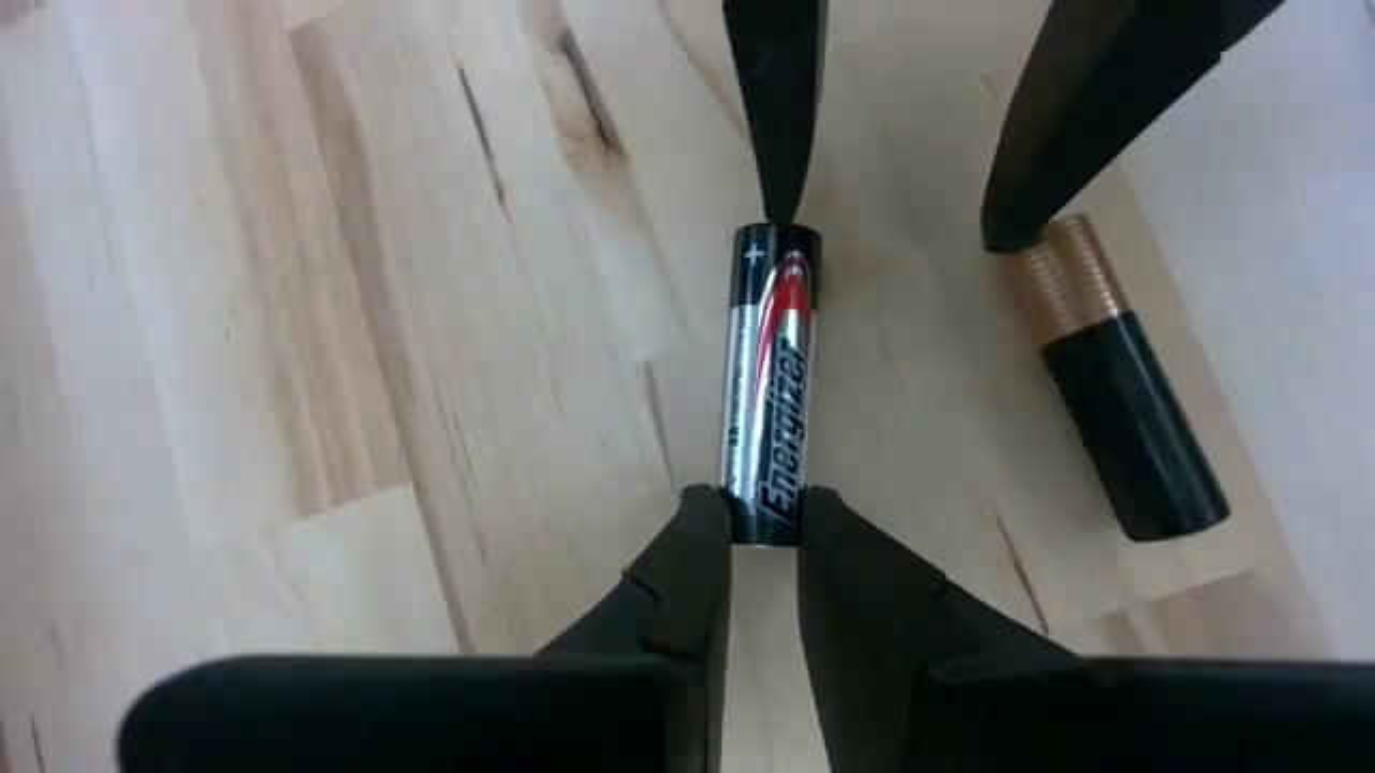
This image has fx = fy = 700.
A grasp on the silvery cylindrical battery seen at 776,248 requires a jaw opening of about 12 mm.
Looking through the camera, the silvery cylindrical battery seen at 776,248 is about 105 mm away.
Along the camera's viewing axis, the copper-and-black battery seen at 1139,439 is 99 mm out.
